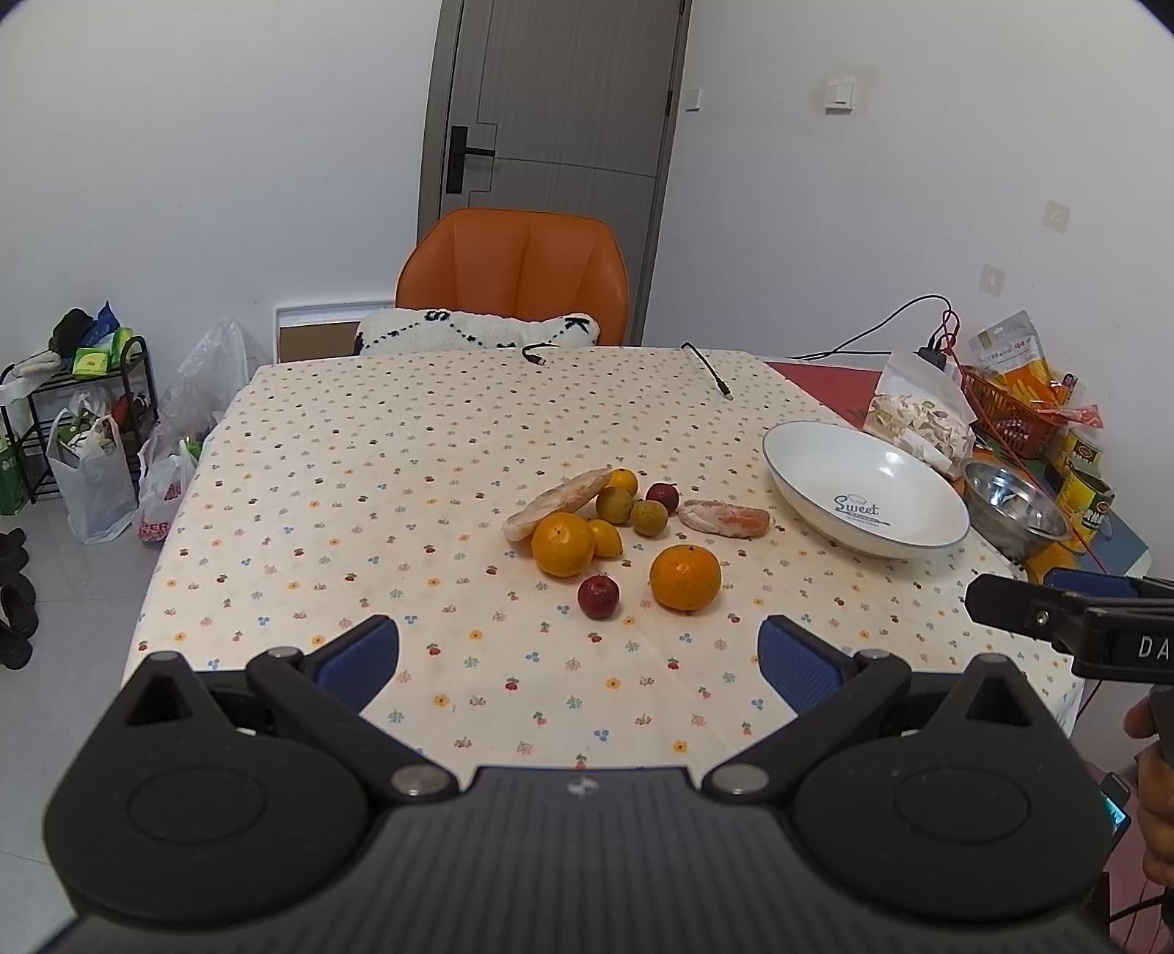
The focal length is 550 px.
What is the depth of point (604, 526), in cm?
35.5
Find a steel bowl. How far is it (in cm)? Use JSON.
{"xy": [1009, 525], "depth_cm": 39.1}
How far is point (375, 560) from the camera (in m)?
0.328
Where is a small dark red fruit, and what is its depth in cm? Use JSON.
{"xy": [596, 591], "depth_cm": 30.7}
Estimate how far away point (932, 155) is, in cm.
81.1
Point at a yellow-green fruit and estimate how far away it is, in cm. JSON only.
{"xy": [650, 514], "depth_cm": 37.6}
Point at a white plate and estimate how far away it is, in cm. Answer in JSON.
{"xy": [862, 492], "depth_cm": 47.1}
